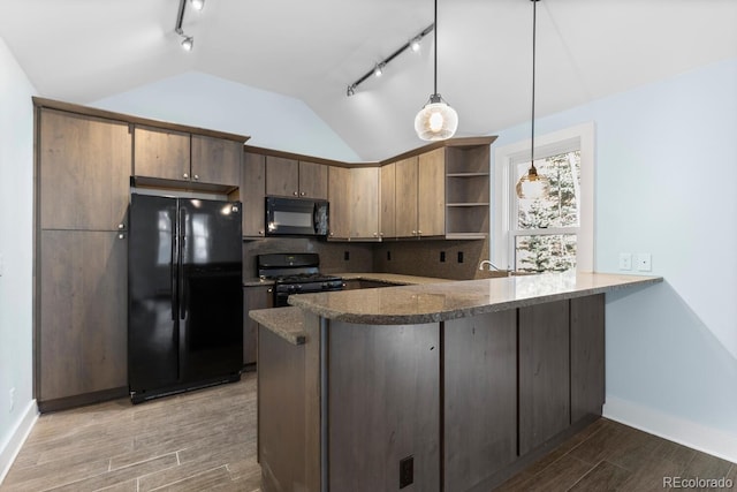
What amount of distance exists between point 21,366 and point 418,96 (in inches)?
148

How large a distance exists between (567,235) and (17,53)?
13.4 feet

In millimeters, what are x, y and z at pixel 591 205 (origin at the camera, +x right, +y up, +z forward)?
(1720, 311, 2625)

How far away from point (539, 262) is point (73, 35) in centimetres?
384

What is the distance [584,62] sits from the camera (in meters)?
2.37

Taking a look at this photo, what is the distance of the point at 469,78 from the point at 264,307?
9.45 feet

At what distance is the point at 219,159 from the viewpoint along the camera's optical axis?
3.28 metres

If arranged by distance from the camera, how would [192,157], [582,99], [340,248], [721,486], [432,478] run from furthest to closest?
[340,248] → [192,157] → [582,99] → [721,486] → [432,478]

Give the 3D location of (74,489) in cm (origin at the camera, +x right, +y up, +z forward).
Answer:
(-151, -124, 174)

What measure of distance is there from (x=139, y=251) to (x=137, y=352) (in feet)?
2.68

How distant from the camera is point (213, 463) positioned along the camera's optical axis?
1.96 m

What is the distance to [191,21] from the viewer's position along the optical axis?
2.57 meters

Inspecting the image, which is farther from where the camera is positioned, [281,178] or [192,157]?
[281,178]

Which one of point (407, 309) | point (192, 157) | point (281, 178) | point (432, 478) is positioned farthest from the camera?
point (281, 178)

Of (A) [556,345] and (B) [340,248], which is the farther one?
(B) [340,248]

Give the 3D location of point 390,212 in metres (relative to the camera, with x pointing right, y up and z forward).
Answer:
(0.28, 0.41, 4.21)

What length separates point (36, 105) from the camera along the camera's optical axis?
2.52 m

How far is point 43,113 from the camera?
255cm

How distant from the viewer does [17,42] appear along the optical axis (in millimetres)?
2008

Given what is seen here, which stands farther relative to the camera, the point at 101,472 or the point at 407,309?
the point at 101,472

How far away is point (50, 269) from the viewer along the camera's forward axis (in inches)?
102

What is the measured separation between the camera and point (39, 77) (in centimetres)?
239

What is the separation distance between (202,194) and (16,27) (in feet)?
6.03
